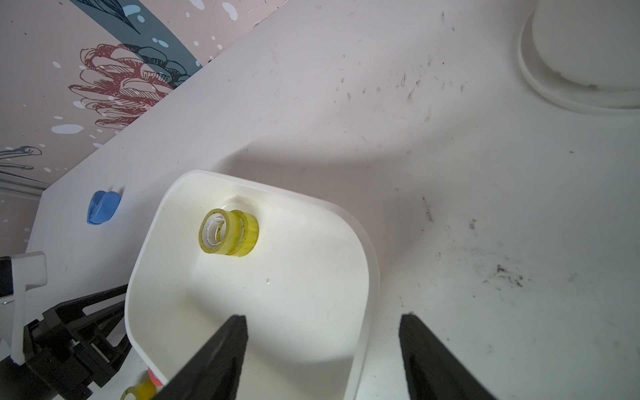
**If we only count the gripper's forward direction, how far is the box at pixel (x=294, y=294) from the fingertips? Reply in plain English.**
To be level with the box at pixel (x=294, y=294), the gripper must still advance 9.5 cm.

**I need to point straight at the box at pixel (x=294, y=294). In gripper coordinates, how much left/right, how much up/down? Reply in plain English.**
The in-plane displacement from the gripper axis to the box at pixel (x=294, y=294) amounts to 2.7 cm to the left and 9.1 cm down.

